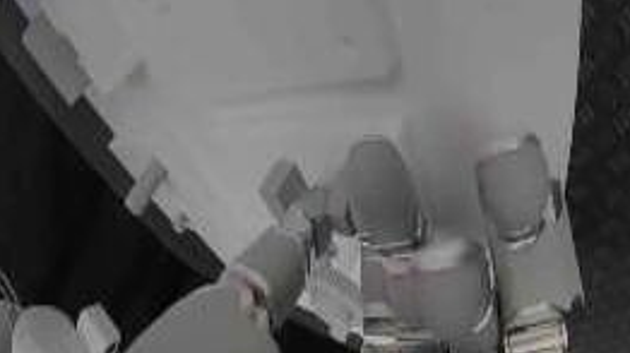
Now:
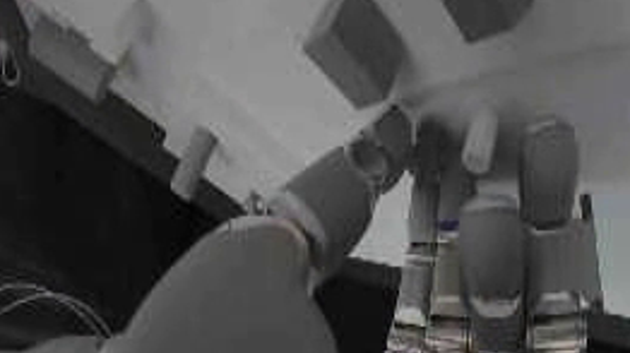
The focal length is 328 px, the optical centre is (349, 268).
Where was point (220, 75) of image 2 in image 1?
[185, 136]
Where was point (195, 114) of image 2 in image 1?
[155, 146]
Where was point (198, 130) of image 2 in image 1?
[154, 161]
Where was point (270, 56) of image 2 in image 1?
[230, 151]
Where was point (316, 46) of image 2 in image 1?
[267, 192]
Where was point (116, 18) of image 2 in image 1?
[119, 70]
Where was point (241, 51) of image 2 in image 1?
[209, 137]
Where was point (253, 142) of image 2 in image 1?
[197, 187]
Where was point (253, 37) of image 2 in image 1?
[222, 136]
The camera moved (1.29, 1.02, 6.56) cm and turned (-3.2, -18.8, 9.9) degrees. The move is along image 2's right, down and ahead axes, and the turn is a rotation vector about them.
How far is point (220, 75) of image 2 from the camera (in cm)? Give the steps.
In image 1: (185, 136)
Lens distortion: too large to triangulate
Depth ~ 13.9 cm
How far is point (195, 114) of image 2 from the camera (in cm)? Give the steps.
In image 1: (155, 146)
Lens distortion: too large to triangulate
Depth ~ 16.9 cm
